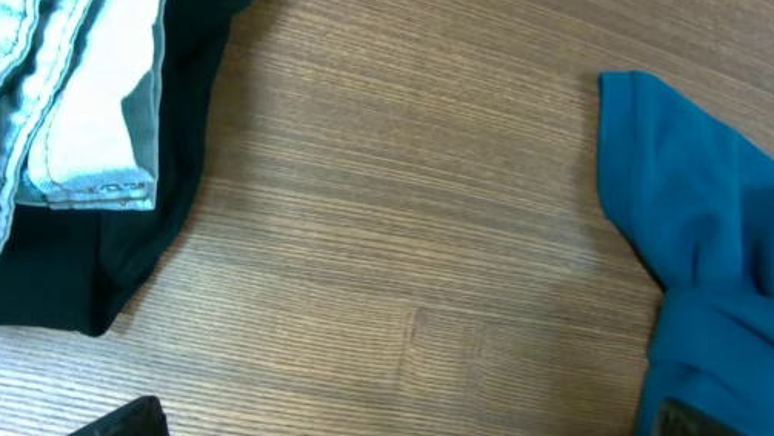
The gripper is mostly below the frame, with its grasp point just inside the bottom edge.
Relative to where the jaws point in the wrist view, the black cloth at pixel [179, 165] is 1.1 centimeters up.
Looking through the camera, the black cloth at pixel [179, 165] is about 20.9 centimeters away.
In the photo, the blue garment at pixel [753, 322] is found to the right of the gripper.
Measured sideways from the fingers, the position of the black cloth at pixel [179, 165] is 9.8 centimeters left.
The camera's distance to the blue garment at pixel [753, 322] comes out to 24.5 centimeters.
